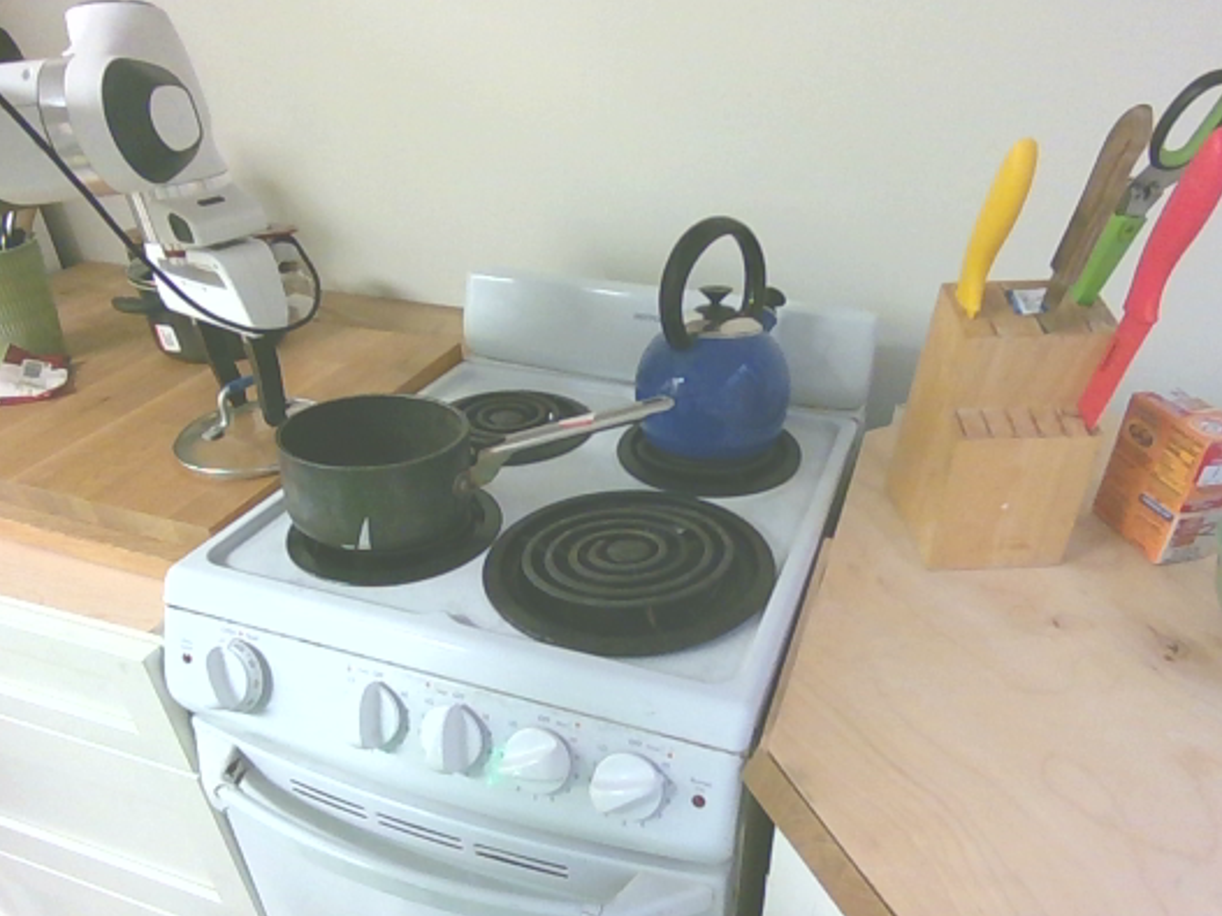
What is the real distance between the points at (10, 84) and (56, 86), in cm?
3.5
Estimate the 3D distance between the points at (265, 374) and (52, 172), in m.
0.225
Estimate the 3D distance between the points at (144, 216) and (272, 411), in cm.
19.1
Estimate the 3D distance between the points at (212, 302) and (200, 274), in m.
0.026
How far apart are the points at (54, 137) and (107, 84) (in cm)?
5.5
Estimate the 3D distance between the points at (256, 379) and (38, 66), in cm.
27.8
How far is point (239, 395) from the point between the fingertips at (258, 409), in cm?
4.0
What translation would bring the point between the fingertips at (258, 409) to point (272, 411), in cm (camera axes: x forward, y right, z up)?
-4.1, 3.0, -0.9
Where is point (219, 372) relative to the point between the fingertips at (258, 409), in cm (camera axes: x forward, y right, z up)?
0.0, -3.9, 3.7
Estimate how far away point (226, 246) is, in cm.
74.3
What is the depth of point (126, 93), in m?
0.635
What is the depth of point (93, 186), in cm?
67.0
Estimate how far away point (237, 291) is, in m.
0.747
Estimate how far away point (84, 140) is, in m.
0.637
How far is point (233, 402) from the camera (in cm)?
91.1
